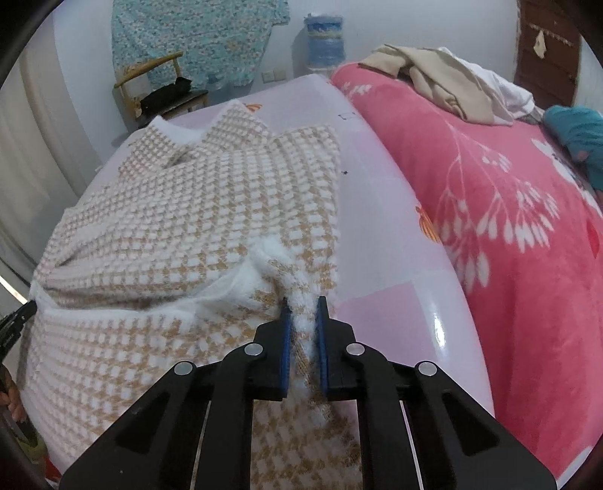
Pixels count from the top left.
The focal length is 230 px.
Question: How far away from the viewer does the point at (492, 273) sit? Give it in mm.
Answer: 128mm

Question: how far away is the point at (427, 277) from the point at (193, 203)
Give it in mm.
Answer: 183mm

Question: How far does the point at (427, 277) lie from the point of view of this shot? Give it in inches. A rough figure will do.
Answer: 5in

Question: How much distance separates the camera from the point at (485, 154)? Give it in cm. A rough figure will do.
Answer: 19cm

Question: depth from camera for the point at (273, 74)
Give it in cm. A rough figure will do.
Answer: 130cm

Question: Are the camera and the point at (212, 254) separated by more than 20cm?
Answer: No

